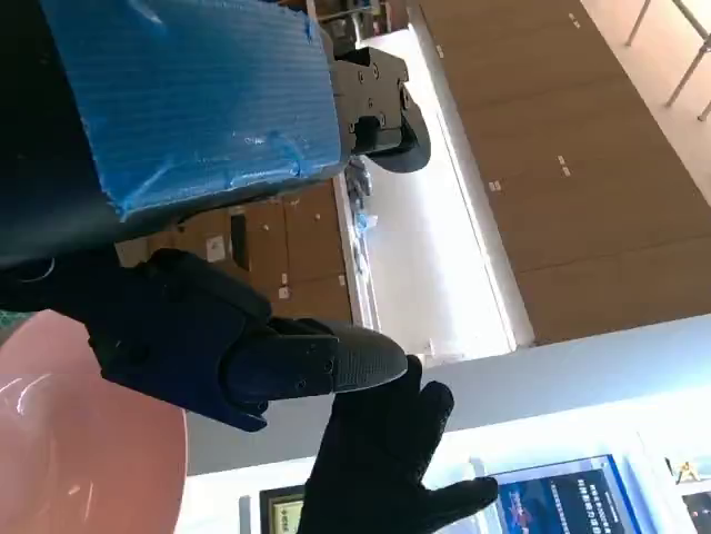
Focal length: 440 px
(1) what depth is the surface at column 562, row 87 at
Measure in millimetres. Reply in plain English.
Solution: The surface at column 562, row 87 has a depth from the camera of 2159 millimetres.
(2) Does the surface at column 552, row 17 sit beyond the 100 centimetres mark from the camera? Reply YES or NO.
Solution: YES.
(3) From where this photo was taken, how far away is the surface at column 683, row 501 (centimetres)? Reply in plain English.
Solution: Looking through the camera, the surface at column 683, row 501 is about 91.6 centimetres away.
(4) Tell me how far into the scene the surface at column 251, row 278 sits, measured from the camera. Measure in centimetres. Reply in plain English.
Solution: The surface at column 251, row 278 lies at roughly 203.9 centimetres from the camera.
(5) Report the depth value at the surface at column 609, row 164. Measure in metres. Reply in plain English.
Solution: The z-distance from the camera to the surface at column 609, row 164 is 1.912 metres.
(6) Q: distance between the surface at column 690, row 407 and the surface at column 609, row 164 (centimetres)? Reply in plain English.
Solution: The surface at column 690, row 407 and the surface at column 609, row 164 are 132.6 centimetres apart.
